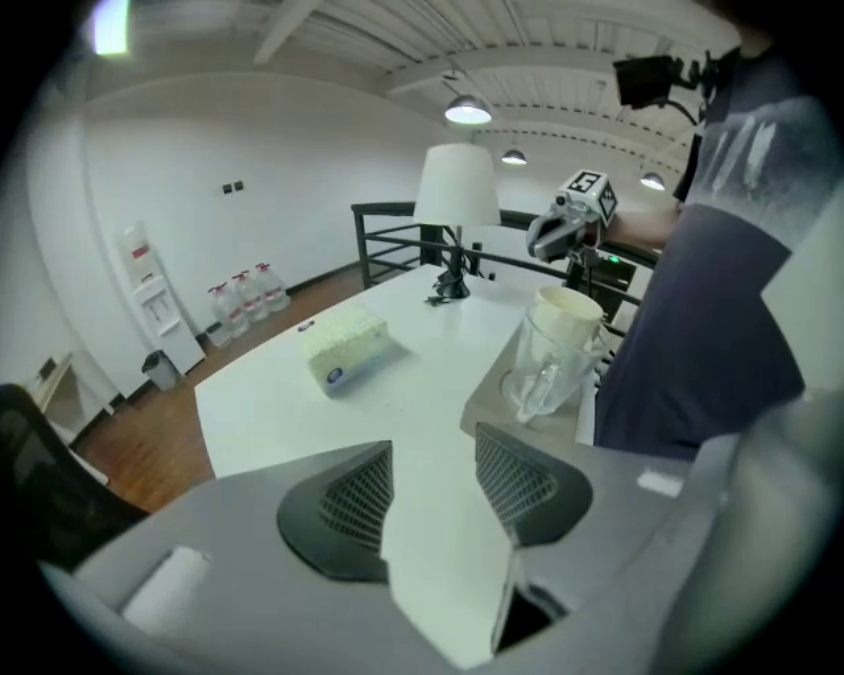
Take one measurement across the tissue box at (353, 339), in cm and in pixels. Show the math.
Real size ≈ 12.6 cm
Edge pixels: (308, 362), (386, 323)
Size in pixels = √((386 - 308)² + (362 - 323)²) = 87 px
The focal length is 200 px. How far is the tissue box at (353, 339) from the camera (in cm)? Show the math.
Distance = focal length × real size / size in pixels = 200 × 12.6 / 87 = 29.0 cm
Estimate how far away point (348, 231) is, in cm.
243.3
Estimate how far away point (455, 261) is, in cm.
51.8
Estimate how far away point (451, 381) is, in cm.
31.2
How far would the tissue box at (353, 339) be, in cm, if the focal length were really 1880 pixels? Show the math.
Distance = focal length × real size / size in pixels = 1880 × 12.6 / 87 = 272.3 cm
